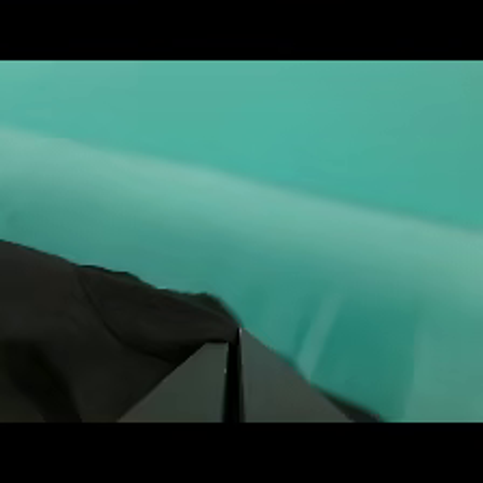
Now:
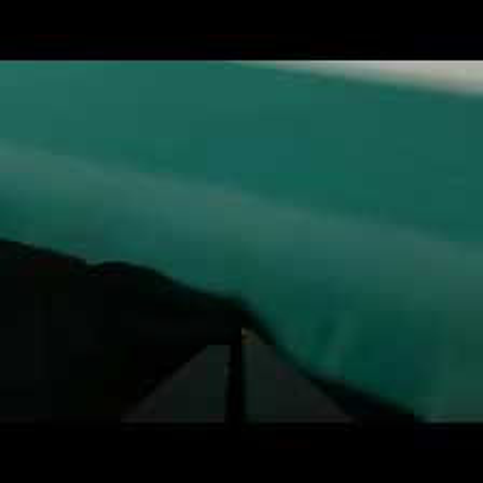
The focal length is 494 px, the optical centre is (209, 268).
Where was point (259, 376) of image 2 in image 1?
on the gripper
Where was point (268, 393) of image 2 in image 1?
on the gripper
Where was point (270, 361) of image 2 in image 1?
on the gripper
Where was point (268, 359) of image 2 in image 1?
on the gripper
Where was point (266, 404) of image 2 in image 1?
on the gripper
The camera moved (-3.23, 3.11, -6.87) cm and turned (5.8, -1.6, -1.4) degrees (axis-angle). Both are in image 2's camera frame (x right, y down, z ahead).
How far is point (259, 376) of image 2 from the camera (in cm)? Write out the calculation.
Same point in image 1: it moves with the camera, so can't triangulate
Depth by eye ~ 12.8 cm
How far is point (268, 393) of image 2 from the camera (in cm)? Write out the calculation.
Same point in image 1: it moves with the camera, so can't triangulate
Depth by eye ~ 11.7 cm
